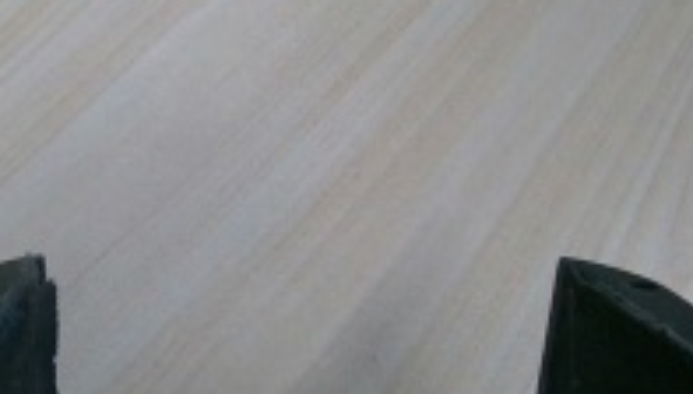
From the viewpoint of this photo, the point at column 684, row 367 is eight centimetres away.
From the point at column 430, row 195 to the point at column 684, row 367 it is nine centimetres.
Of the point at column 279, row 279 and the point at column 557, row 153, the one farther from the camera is the point at column 557, row 153.
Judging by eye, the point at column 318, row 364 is fourteen centimetres from the camera.
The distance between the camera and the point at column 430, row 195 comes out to seventeen centimetres.
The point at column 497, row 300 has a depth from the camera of sixteen centimetres.
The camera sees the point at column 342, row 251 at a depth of sixteen centimetres.
